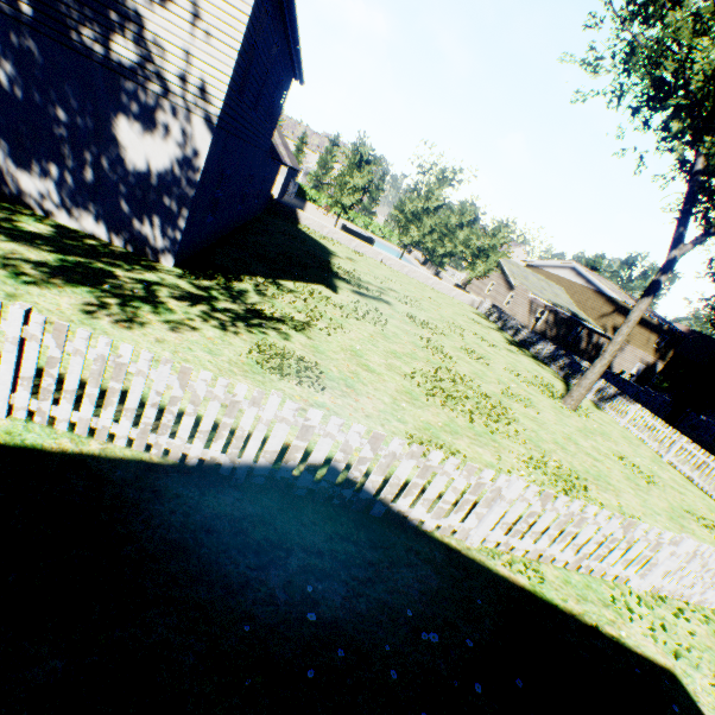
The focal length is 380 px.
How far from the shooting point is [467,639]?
418cm

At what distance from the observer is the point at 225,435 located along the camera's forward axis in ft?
14.3

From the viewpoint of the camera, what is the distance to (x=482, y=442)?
906cm

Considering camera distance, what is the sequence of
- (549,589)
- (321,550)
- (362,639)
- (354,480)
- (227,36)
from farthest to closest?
1. (227,36)
2. (549,589)
3. (354,480)
4. (321,550)
5. (362,639)

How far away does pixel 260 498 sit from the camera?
4625 millimetres

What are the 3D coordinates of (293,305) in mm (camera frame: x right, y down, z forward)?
(-1909, -1575, 11497)

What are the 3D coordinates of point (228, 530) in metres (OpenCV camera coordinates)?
(-1.35, 1.82, 4.07)

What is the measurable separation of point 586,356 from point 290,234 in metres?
36.1

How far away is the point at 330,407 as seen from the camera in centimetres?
723

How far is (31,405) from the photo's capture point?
4.01 metres

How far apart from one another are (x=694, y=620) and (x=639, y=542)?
2.21 metres

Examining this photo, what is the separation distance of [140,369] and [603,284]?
163ft

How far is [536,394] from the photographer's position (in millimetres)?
15856

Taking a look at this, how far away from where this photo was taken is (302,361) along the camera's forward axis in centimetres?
841

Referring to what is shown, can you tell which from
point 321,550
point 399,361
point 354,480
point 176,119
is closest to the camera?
point 321,550

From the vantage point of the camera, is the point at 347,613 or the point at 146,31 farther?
the point at 146,31

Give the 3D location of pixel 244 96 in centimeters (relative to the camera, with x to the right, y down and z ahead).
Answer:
(-293, -676, 975)

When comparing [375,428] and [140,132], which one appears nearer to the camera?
[375,428]

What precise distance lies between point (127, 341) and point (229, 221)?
10.5 m

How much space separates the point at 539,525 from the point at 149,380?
6069 mm

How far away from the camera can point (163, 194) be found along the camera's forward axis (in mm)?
8956

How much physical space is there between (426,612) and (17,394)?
4.90 metres

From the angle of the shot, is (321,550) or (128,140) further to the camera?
(128,140)
